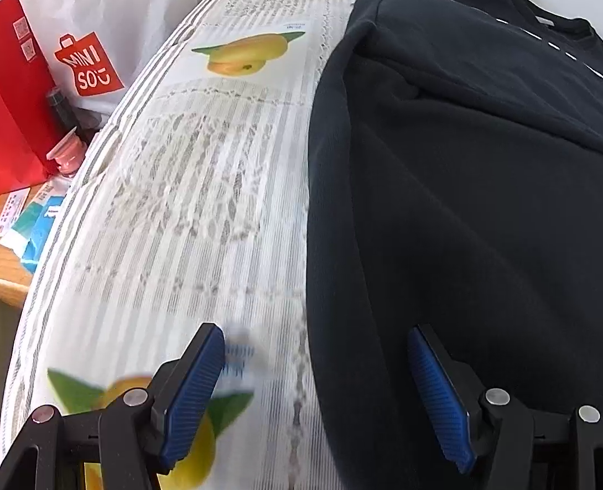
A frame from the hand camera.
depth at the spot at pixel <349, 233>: 12 cm.
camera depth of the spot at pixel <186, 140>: 17 cm.
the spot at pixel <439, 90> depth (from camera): 18 cm.
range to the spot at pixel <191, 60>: 22 cm.
